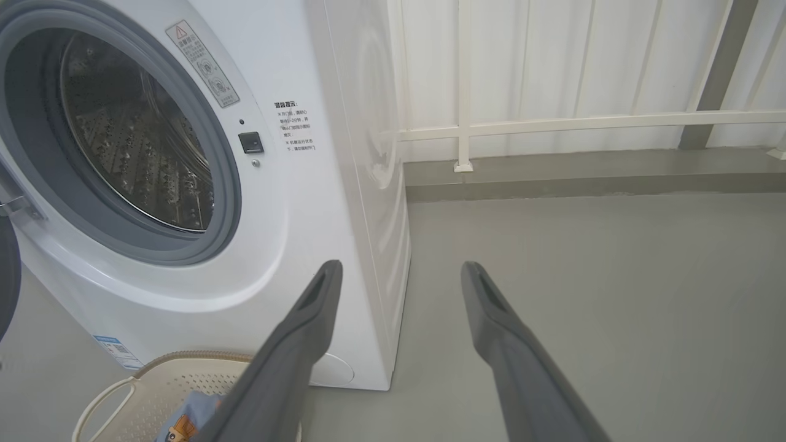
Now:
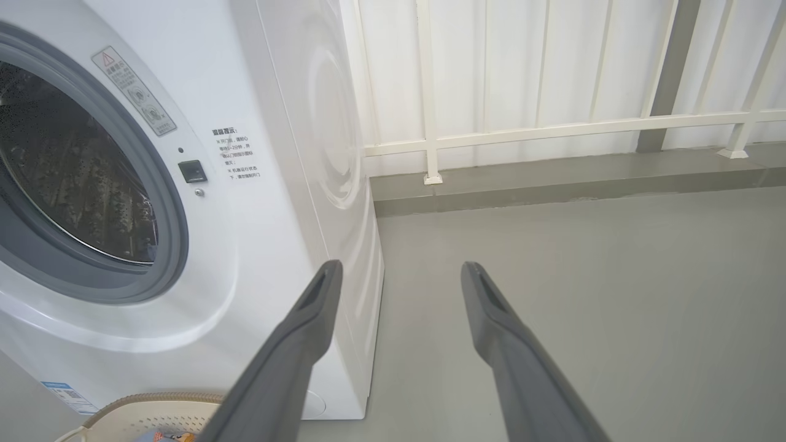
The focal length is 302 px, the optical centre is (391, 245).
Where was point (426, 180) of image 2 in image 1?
[456, 168]
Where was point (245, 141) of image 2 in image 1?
[304, 114]
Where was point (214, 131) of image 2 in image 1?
[276, 104]
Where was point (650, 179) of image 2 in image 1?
[691, 177]
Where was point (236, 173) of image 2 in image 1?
[293, 145]
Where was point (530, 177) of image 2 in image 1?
[564, 169]
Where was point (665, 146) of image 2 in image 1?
[710, 143]
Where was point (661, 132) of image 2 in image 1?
[707, 128]
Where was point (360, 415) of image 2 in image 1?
[385, 387]
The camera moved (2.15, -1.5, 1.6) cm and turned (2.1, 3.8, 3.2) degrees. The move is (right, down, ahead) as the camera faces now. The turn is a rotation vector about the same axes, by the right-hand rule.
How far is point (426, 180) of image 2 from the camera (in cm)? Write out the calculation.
Match in image 1: (456, 168)
Lens distortion: small
Without the rotation = (456, 168) rotated by (-2.1, -3.8, -3.2) degrees = (431, 178)
Disparity in x = 431 - 426 = 5 px, too small to triangulate
Depth by eye ~ 119.7 cm
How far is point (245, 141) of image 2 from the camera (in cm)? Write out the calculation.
Match in image 1: (304, 114)
Lens distortion: small
Without the rotation = (304, 114) rotated by (-2.1, -3.8, -3.2) degrees = (276, 130)
Disparity in x = 276 - 245 = 31 px
Pixels from centre = 276 - 391 = -115 px
Depth = (focal length * move right - pixels from centre * move ahead) / disparity = (302 * 2.15 - (-115) * 1.6) / 31 = (649.3 - (-184)) / 31 = 833.3 / 31 = 26.9 cm
